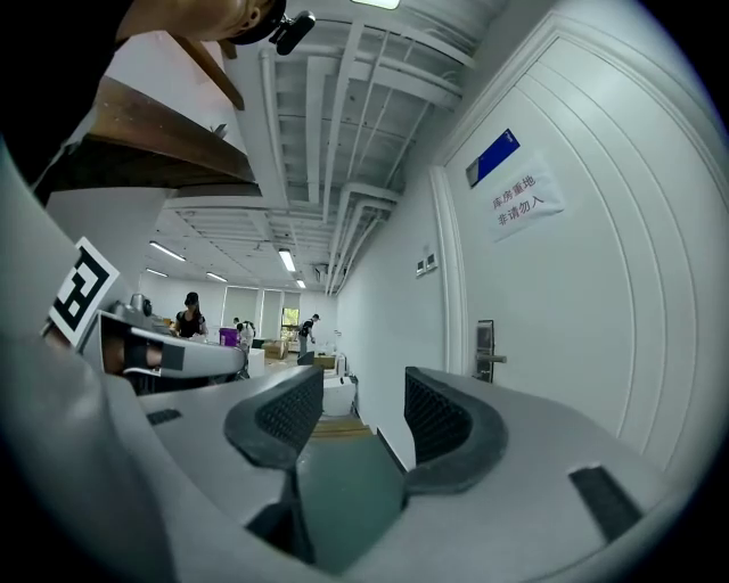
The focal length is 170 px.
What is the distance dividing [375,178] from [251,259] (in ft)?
10.426

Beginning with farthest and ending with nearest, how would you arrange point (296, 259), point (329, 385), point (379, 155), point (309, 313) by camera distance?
point (309, 313) > point (296, 259) > point (329, 385) > point (379, 155)

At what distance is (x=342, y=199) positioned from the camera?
1488mm

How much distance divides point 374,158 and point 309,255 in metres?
2.355

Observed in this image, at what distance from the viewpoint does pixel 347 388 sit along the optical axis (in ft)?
7.345

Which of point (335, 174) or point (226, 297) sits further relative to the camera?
point (226, 297)

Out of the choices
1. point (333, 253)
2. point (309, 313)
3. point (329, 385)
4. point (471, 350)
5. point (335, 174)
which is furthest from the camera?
point (309, 313)

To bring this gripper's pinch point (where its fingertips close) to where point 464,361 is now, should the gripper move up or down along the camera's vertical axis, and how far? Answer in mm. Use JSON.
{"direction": "down", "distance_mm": 262}

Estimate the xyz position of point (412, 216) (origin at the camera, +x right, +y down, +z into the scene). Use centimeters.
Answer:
(35.8, -51.9, 120.4)

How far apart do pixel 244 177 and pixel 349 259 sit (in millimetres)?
2165

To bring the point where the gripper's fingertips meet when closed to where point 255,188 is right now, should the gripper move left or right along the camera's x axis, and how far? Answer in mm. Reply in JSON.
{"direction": "left", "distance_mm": 1168}

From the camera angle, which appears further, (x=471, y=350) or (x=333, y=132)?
(x=333, y=132)

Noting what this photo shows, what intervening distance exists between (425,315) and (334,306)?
11.400 ft

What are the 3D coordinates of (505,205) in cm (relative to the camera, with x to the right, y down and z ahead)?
(50.4, -29.1, 48.2)

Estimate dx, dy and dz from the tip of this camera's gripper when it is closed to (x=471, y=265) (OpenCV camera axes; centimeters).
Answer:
(45.6, -14.0, 55.0)

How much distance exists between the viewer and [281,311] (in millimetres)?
3979

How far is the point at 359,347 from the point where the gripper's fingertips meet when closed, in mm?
2582

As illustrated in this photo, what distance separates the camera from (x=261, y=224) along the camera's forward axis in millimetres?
2184

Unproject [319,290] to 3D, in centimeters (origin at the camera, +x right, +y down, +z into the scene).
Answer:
(-113.5, 11.3, 422.0)

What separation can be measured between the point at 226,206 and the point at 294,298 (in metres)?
2.831

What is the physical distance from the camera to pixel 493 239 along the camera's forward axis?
1.778 ft

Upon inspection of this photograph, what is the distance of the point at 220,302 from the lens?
3.813 meters

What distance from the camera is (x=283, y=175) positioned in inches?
53.72

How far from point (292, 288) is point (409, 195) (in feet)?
12.184

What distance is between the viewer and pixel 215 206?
1.542 metres

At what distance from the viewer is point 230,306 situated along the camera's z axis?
3887 millimetres
